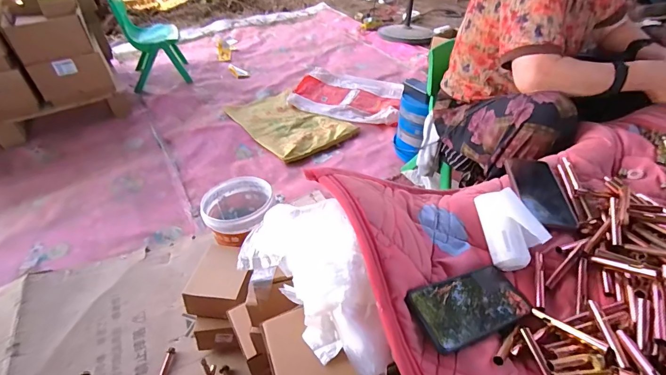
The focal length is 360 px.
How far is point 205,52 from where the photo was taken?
2.372 metres

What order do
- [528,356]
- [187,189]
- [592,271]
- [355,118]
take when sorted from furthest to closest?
[355,118], [187,189], [592,271], [528,356]

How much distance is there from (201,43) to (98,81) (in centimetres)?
105.0

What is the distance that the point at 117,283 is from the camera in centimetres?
100.7

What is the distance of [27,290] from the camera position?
0.943 metres

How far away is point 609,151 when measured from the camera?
26.12 inches

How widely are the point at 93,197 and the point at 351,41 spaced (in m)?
1.928

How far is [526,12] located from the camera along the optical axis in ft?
2.493

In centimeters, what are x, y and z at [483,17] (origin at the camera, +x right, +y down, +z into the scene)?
(37.4, -42.0, 89.1)

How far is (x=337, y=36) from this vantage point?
2646 mm

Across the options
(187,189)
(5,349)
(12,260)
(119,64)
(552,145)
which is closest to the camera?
(552,145)

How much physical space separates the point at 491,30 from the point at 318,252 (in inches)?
30.51

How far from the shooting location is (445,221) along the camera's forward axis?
1.744 feet

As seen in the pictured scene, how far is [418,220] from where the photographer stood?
1.720 feet

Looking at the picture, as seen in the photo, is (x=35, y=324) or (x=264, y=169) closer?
(x=35, y=324)

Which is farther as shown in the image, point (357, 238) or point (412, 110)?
point (412, 110)

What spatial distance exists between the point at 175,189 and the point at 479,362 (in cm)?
121.6

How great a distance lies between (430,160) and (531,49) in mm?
476

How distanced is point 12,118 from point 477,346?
1.855 m

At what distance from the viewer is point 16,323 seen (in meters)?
0.873

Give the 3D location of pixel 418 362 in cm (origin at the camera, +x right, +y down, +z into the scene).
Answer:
(8.8, 17.9, 36.9)

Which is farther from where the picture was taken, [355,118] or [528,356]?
[355,118]

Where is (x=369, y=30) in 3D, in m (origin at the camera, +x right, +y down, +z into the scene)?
(0.268, -1.150, 2.645)
